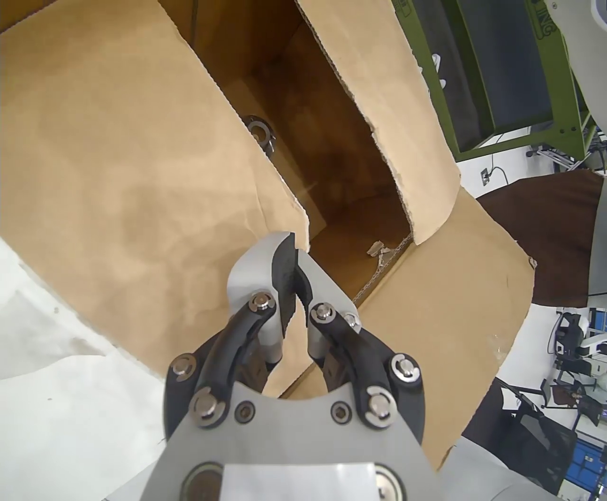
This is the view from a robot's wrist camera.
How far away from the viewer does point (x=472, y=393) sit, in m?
Approximately 0.170 m
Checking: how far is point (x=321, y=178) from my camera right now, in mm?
Approximately 338 mm
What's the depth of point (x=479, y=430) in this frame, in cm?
Approximately 112.8 cm
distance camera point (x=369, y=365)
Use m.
Approximately 0.070 m
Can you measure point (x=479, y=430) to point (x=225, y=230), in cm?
Approximately 173.6 cm
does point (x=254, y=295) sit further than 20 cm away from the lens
Nope
